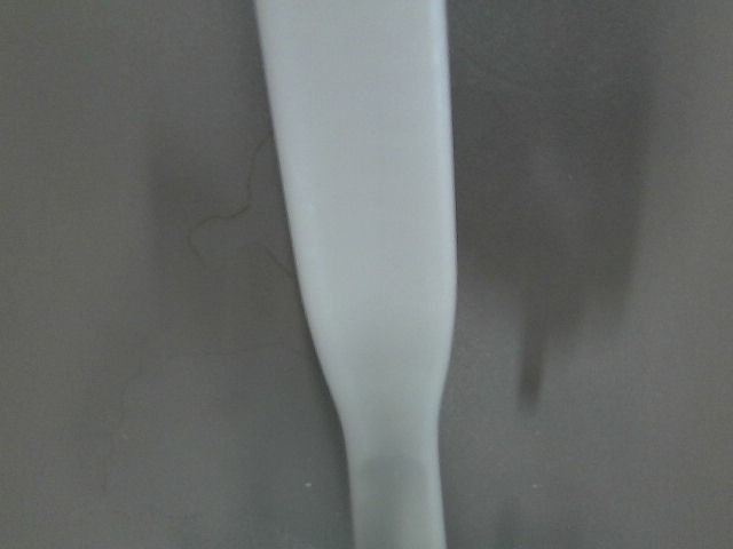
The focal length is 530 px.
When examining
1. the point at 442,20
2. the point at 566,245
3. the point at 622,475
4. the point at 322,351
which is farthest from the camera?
the point at 622,475

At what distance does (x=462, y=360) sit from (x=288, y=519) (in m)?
0.097

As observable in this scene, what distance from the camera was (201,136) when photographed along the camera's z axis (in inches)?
6.63

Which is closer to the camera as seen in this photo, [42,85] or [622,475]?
[42,85]

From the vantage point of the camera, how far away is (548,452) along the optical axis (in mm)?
200

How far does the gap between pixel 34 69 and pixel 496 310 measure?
0.168 metres

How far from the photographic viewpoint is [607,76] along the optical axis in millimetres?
160

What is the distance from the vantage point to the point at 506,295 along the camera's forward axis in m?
0.182

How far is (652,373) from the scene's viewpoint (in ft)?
0.621

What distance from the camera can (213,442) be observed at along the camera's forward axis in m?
0.202

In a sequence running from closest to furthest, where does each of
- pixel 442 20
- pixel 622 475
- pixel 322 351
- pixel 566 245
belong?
pixel 442 20 < pixel 322 351 < pixel 566 245 < pixel 622 475

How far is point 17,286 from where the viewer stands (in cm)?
18.5

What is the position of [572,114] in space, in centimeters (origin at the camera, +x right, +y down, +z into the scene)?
(6.3, -4.9, 16.4)

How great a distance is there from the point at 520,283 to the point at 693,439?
9.2 centimetres

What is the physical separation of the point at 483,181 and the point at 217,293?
3.86 inches

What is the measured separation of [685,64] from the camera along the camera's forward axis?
15.8cm

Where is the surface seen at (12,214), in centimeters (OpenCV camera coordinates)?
(-12.0, -2.0, 17.8)

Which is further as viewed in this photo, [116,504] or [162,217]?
[116,504]

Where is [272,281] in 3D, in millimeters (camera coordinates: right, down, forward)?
(-33, 3, 182)

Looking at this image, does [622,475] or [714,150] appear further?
[622,475]

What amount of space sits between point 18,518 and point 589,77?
27.0 cm

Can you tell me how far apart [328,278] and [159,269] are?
0.081 meters

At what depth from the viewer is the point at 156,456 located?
205 mm
